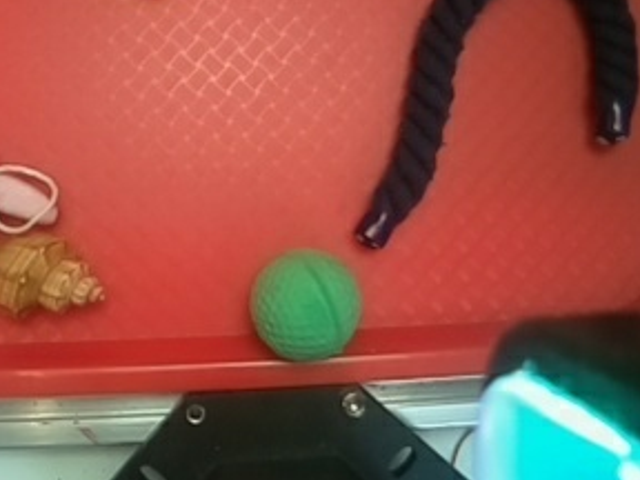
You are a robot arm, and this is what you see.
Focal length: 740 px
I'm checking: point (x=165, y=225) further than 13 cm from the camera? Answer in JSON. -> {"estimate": true}
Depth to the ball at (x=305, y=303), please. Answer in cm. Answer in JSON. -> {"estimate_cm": 27.2}
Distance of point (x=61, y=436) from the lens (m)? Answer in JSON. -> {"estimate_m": 0.283}
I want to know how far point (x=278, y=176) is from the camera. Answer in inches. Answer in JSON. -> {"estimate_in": 11.7}
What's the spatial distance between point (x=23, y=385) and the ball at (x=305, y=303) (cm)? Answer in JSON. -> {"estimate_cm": 11.1}
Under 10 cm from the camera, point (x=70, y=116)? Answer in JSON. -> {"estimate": false}
